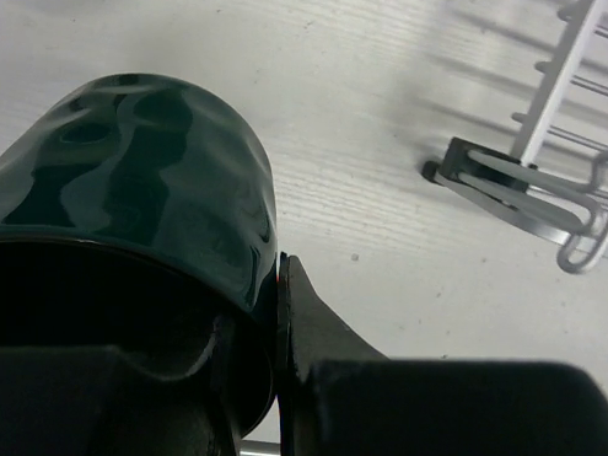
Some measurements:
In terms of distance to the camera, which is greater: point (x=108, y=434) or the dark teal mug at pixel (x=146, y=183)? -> dark teal mug at pixel (x=146, y=183)
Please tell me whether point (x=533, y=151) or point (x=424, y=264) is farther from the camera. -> point (x=424, y=264)
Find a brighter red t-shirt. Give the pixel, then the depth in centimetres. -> Not found.
